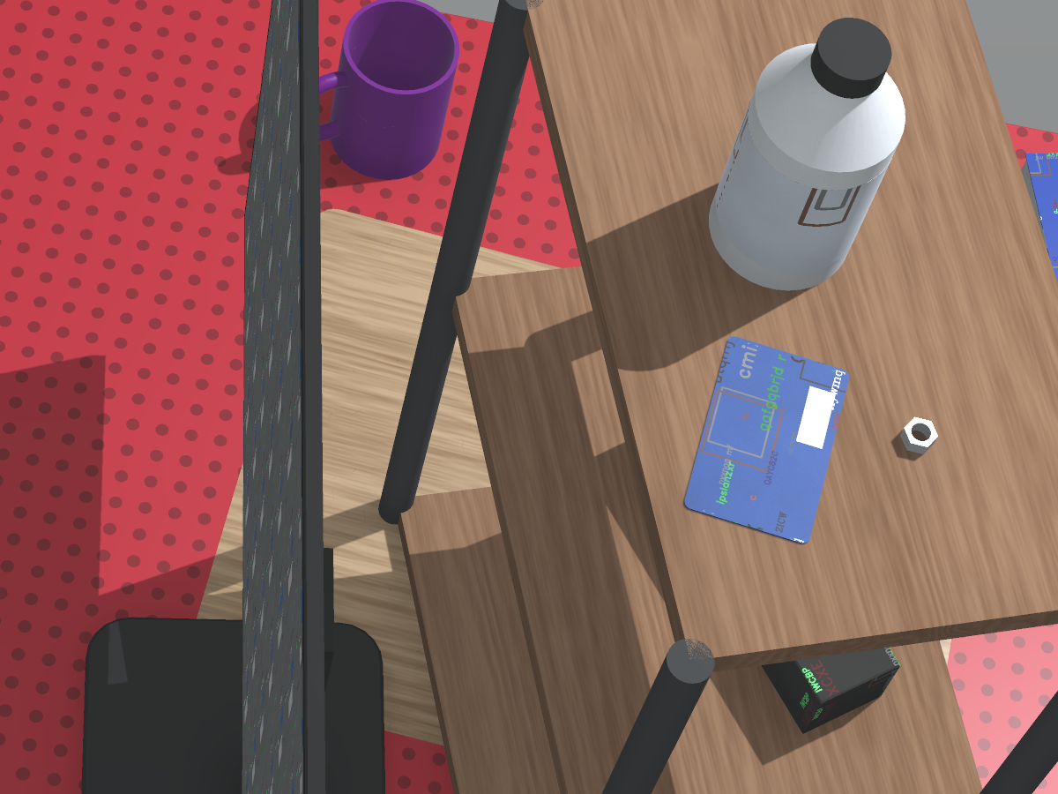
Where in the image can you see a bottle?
(808, 158)

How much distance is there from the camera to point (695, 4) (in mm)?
1393

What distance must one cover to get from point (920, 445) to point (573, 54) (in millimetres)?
237

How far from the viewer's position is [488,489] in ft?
6.031

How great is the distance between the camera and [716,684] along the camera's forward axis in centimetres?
151.7

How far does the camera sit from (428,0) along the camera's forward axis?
236.3cm

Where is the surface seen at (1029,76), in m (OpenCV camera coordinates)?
(0.380, -0.244, 2.348)

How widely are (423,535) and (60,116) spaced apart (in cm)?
36.5

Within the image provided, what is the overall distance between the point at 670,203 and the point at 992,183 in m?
0.148

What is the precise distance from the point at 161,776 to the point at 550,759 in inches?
8.68

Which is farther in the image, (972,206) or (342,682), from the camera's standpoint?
(342,682)

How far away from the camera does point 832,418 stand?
1300 mm

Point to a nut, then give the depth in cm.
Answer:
[922,428], 130.2 cm

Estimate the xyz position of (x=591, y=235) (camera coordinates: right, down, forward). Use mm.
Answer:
(27, -69, 1326)

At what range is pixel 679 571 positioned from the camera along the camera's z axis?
1256 mm

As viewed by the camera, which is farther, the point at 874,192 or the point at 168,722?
the point at 168,722

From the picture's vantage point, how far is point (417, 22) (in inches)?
75.32

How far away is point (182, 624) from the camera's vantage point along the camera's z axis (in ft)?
5.820
